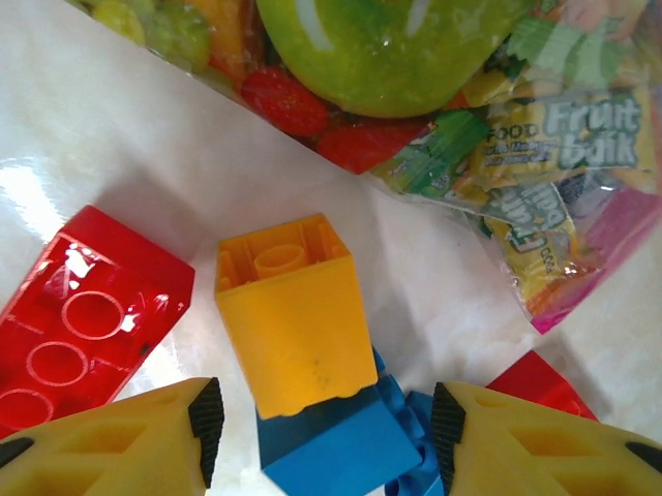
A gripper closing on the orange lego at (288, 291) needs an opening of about 3.1 cm.
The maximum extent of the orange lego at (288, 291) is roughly 4.8 cm.
